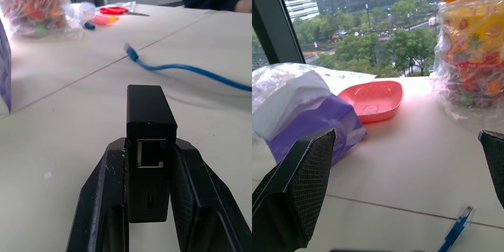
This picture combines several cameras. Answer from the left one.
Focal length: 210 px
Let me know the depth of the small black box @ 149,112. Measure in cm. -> Around 8.7 centimeters.
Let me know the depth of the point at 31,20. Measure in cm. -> Around 39.3 centimeters.
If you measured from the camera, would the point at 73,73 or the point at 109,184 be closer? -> The point at 109,184.
